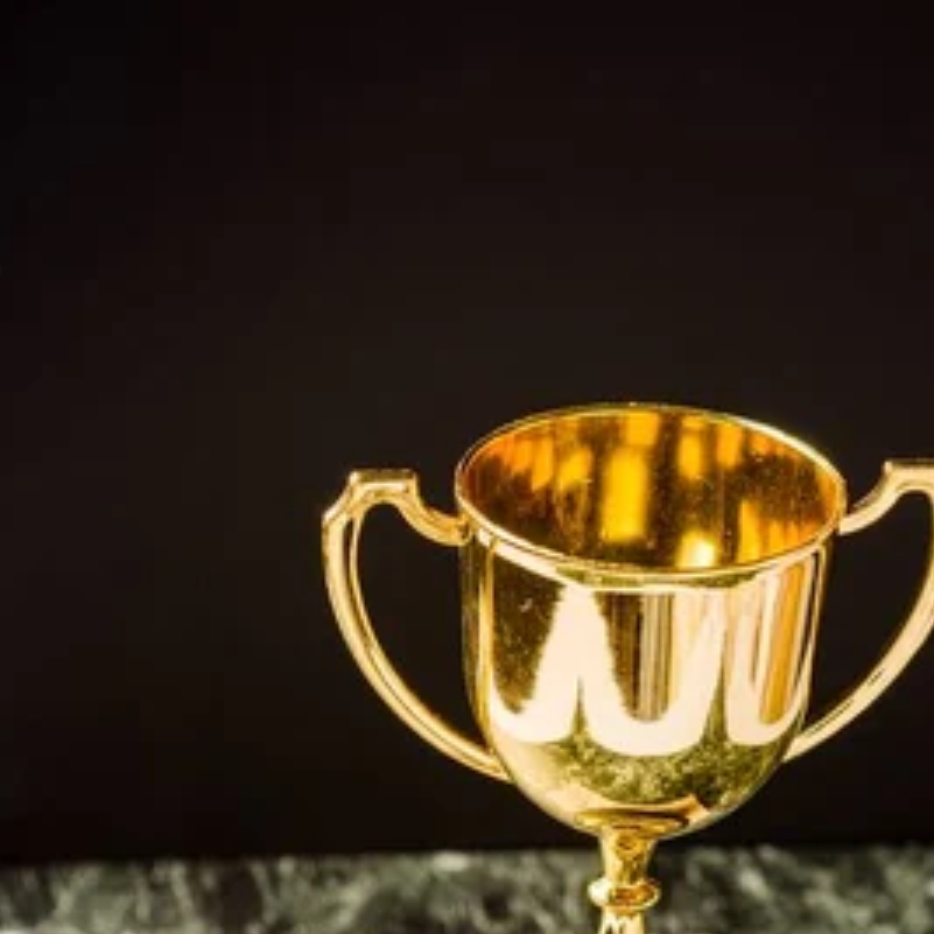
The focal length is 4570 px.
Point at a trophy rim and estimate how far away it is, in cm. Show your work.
Location: (627, 564)
Edges: (456, 491), (844, 508)
Apparent size = √((844 − 456)² + (508 − 491)²) = 388 px
Physical size ≈ 5.5 cm
Depth = focal length × physical size ÷ apparent size = 4570 × 5.5 ÷ 388 = 64.8 cm
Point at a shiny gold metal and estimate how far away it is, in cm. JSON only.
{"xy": [638, 683], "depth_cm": 66.4}
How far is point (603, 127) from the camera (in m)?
0.83
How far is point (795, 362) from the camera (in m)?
0.86
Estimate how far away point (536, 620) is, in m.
0.66
